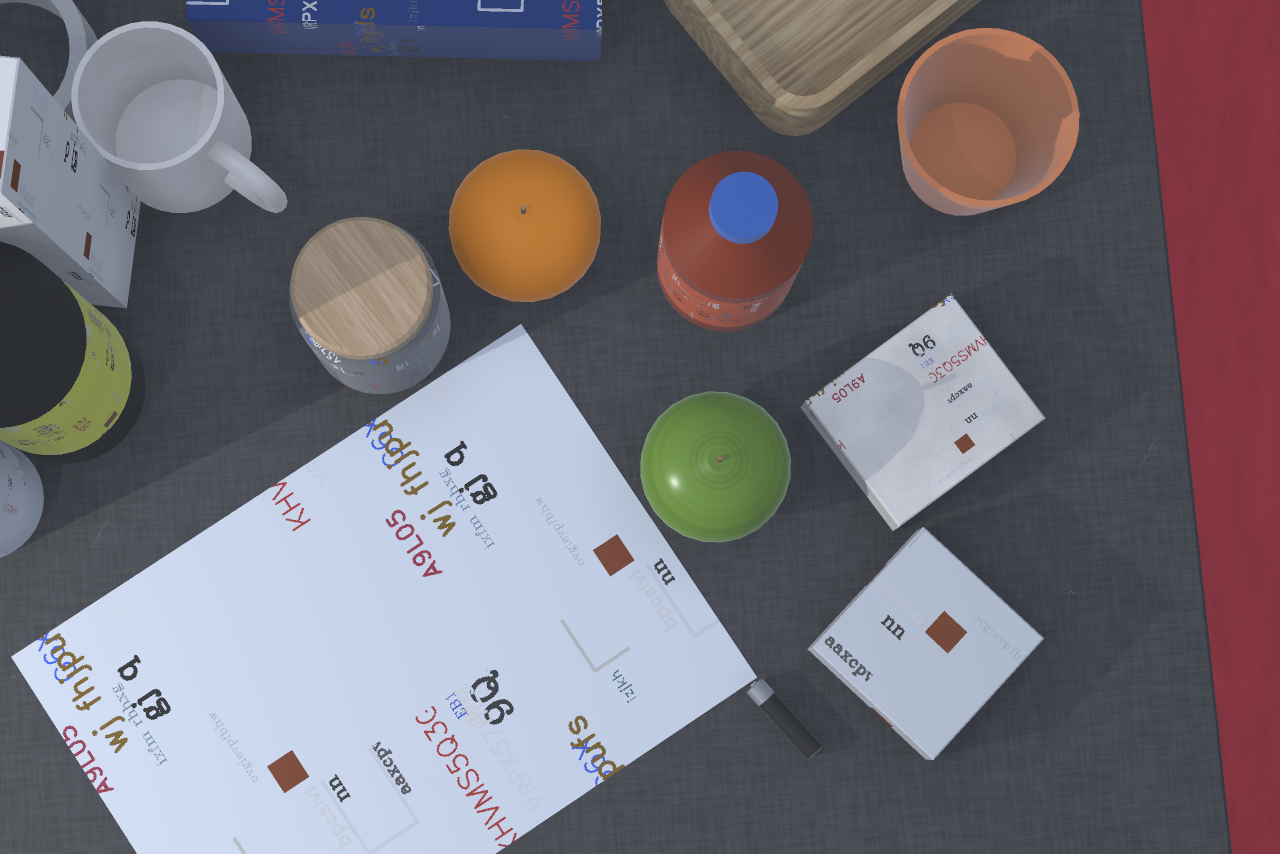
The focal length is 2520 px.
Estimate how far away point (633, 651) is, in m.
1.23
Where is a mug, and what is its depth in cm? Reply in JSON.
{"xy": [164, 114], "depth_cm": 125.5}
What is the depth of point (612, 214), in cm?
125.9
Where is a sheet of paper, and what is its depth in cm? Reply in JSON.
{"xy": [394, 640], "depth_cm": 123.2}
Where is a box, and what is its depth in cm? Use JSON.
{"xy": [922, 412], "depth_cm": 122.4}
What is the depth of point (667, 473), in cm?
118.5
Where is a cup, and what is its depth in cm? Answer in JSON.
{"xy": [985, 121], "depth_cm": 126.5}
